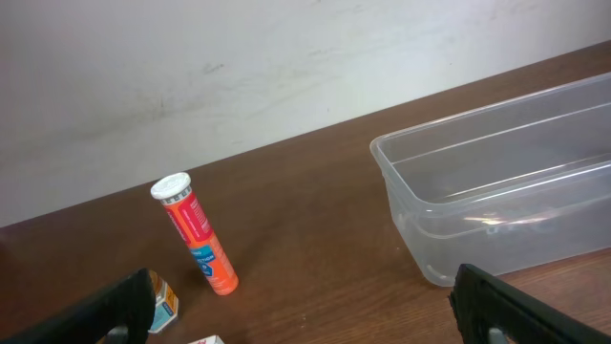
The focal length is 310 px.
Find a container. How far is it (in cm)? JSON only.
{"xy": [497, 171], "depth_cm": 34.9}
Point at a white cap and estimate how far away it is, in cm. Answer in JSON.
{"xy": [175, 182], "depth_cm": 26.5}
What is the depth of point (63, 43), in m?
0.50
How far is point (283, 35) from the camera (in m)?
0.55
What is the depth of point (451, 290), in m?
0.27
